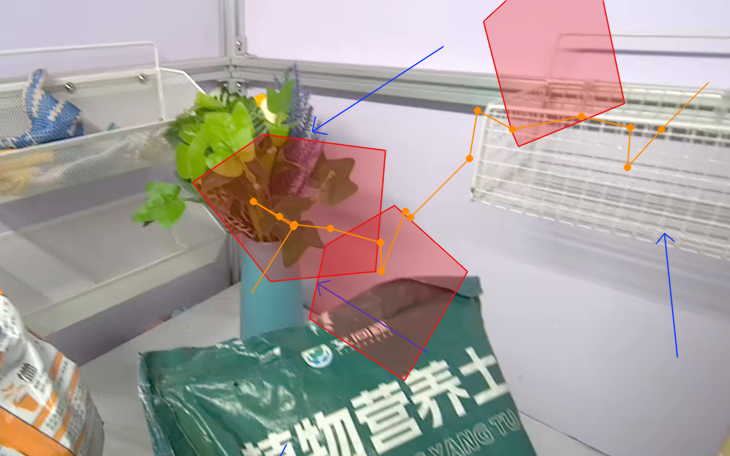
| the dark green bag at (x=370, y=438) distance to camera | 274 millimetres. |
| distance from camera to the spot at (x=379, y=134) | 715 millimetres. |
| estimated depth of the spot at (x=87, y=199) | 625 millimetres. |
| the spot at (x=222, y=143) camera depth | 471 millimetres. |
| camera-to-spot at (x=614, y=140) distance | 568 millimetres. |
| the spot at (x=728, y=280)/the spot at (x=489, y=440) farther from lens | The spot at (x=728, y=280). |
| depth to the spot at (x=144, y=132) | 544 millimetres. |
